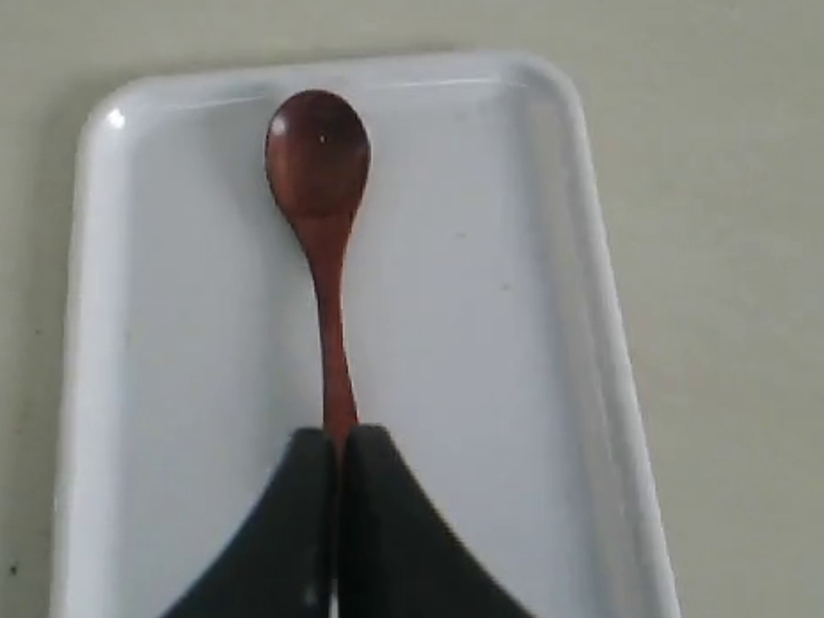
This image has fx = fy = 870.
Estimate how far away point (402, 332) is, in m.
0.321
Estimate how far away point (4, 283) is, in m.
0.340
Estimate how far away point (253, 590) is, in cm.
7.8
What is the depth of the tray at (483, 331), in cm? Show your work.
True size ≈ 20.1 cm
Opposite edges: (66, 362), (632, 386)
Apparent size = √((632 − 66)² + (386 − 362)²) = 567 px
Depth = focal length × true size / apparent size = 870 × 20.1 / 567 = 30.8 cm
